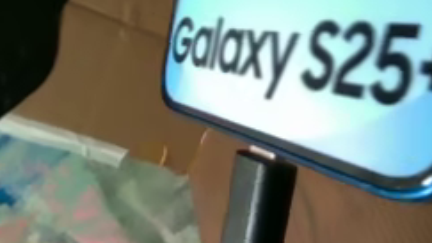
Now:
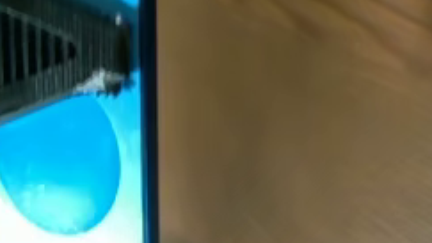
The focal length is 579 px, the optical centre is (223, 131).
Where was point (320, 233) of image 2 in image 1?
out of view
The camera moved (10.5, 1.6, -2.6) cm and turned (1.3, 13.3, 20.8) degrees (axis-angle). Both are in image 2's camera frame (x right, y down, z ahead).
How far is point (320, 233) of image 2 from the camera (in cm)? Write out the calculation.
Same point in image 1: out of view, so can't triangulate
Depth by eye ≈ 33.6 cm
